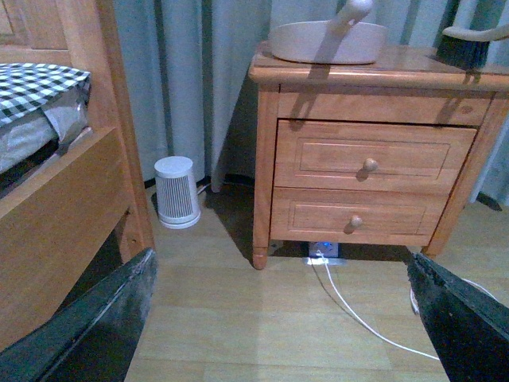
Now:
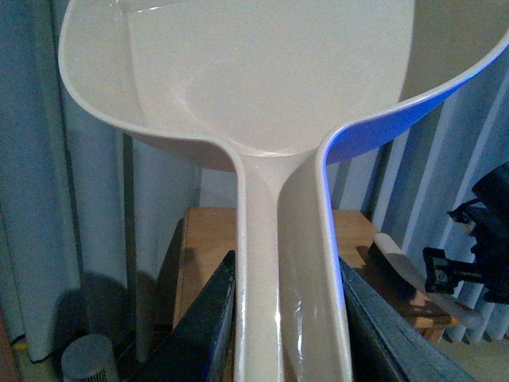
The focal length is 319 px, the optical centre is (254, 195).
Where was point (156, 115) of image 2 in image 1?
out of view
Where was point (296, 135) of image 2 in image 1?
out of view
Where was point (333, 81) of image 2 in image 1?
out of view
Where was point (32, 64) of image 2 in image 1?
out of view
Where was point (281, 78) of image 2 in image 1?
out of view
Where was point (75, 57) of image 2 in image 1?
out of view
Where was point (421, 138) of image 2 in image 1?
out of view
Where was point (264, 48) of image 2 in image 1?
out of view
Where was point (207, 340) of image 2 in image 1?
on the gripper
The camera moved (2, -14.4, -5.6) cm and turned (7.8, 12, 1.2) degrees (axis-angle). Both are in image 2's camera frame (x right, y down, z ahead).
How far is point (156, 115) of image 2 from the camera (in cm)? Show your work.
Match in image 1: out of view, so can't triangulate
Estimated depth ≈ 18.6 cm
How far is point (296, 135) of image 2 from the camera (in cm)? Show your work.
Match in image 1: out of view, so can't triangulate
Estimated depth ≈ 16.7 cm
